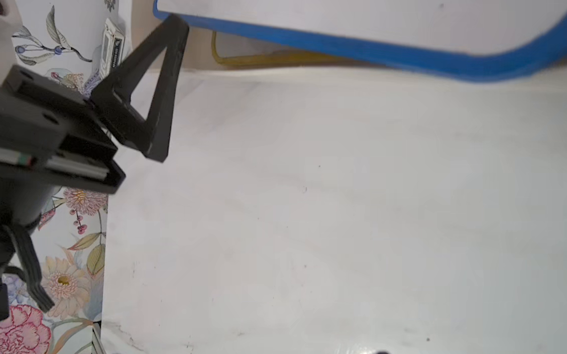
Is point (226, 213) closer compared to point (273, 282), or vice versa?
point (273, 282)

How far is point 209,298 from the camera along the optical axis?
345 millimetres

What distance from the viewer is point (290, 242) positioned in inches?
10.39

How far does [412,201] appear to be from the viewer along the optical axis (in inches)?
7.75

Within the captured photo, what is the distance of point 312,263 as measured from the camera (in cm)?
24.8

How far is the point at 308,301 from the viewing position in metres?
0.249

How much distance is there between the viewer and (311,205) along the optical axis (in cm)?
25.0

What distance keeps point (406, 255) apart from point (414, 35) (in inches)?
4.73

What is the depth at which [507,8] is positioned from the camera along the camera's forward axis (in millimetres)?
97

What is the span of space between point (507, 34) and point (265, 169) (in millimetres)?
206

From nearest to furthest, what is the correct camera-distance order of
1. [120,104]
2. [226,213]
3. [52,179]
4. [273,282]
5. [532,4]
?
[532,4]
[52,179]
[120,104]
[273,282]
[226,213]

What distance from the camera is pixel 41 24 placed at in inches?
21.15

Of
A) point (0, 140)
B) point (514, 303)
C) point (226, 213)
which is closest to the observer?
point (0, 140)

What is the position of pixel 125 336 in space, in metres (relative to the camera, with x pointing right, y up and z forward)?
(-0.266, -0.249, 0.533)

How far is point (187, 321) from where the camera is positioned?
378mm

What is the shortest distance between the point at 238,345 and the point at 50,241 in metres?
0.506

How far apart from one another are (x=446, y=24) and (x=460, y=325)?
0.451 feet

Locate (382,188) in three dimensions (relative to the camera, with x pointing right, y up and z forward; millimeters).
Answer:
(57, -7, 211)

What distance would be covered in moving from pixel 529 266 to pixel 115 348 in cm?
63.6

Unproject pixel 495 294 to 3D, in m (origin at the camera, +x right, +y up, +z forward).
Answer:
(0.098, -0.052, 0.169)

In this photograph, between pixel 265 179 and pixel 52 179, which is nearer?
pixel 52 179

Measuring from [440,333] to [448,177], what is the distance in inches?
3.01

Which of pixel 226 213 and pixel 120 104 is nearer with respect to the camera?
pixel 120 104
